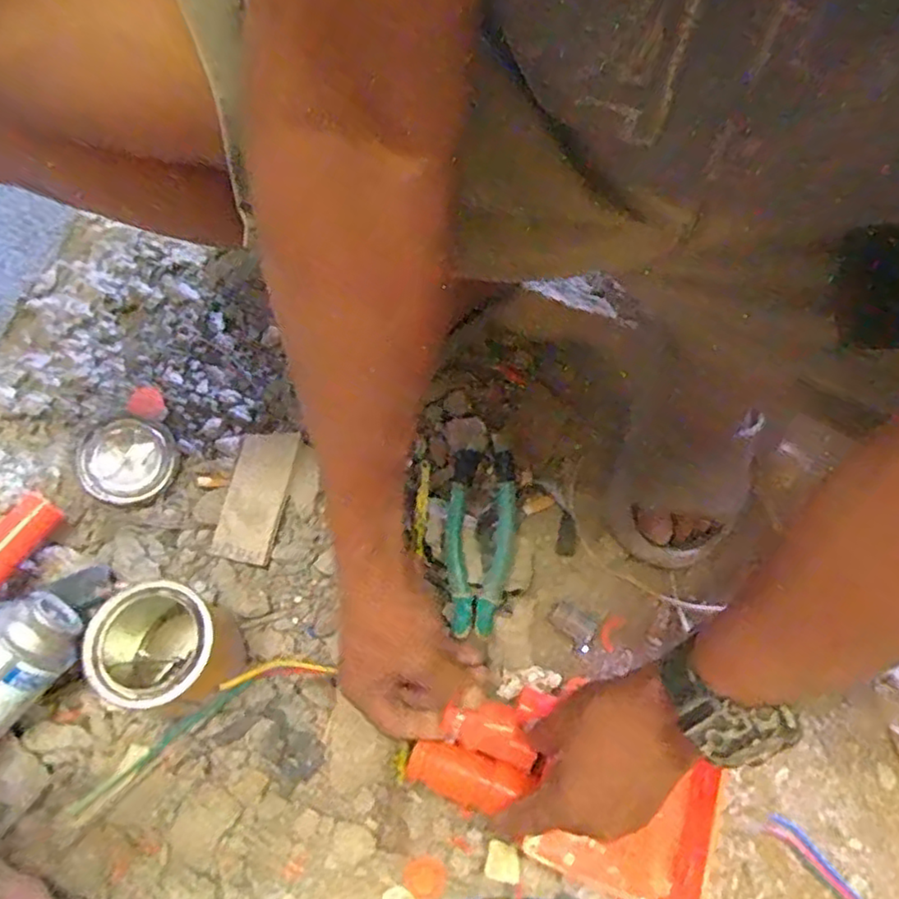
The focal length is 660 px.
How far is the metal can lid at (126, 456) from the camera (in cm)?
56.3
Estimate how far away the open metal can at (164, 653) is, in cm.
48.6
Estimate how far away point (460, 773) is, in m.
0.46
